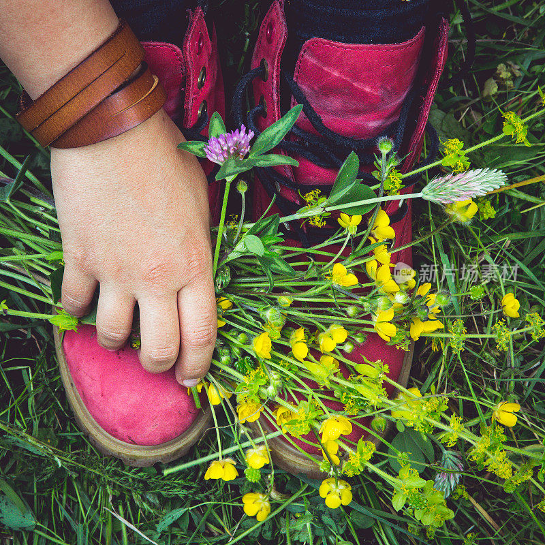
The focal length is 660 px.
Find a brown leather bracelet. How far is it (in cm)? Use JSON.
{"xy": [82, 86], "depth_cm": 29.6}
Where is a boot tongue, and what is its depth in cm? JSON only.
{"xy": [355, 84], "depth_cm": 34.9}
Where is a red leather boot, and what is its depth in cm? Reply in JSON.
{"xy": [122, 375], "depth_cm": 36.6}
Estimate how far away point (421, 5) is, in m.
0.338
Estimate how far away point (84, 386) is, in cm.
37.5
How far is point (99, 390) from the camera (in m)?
0.370
